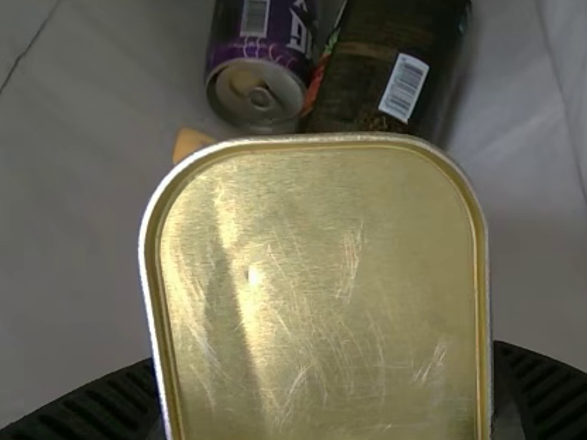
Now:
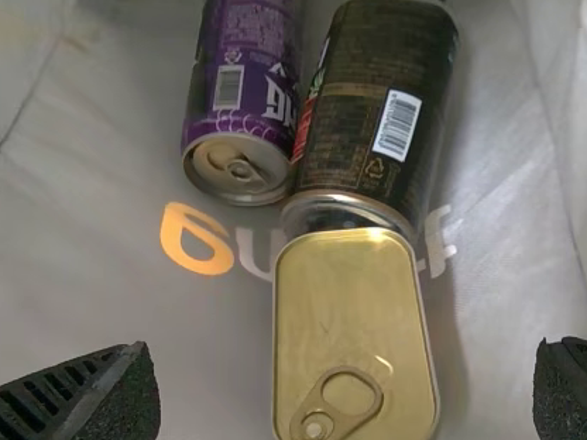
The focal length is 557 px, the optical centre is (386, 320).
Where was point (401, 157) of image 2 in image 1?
[404, 117]
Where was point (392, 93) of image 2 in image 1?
[402, 57]
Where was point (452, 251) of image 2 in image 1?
hidden
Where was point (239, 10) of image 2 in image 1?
out of view
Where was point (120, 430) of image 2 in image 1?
on the gripper
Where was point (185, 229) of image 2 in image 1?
hidden
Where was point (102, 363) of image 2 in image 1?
on the gripper
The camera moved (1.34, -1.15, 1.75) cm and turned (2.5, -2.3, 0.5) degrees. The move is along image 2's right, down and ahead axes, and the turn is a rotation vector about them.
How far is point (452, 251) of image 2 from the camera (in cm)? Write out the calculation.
In image 1: hidden, so can't triangulate
Depth ≈ 27.7 cm
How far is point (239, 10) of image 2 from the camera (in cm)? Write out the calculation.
In image 1: out of view, so can't triangulate
Depth ≈ 26.9 cm
